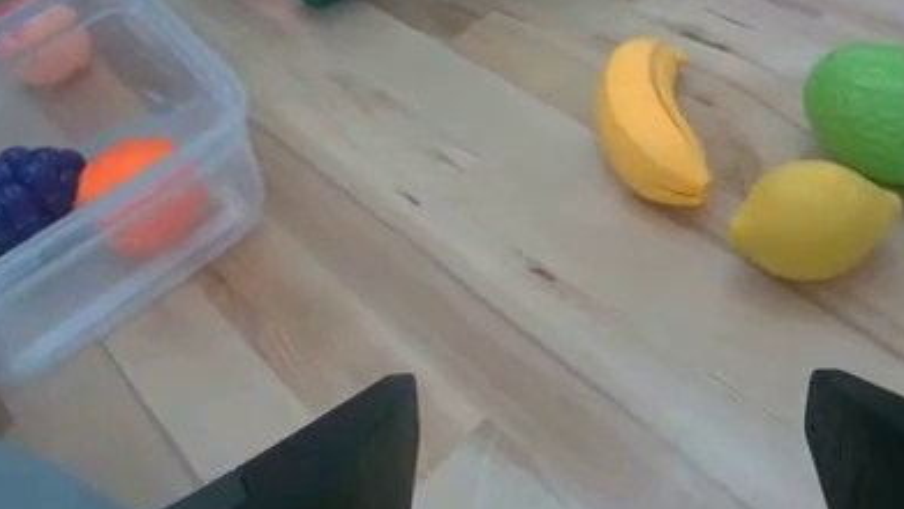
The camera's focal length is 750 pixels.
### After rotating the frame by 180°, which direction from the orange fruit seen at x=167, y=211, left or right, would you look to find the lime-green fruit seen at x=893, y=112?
left

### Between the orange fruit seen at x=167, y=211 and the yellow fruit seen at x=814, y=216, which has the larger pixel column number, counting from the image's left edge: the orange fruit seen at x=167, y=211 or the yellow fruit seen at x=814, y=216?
the yellow fruit

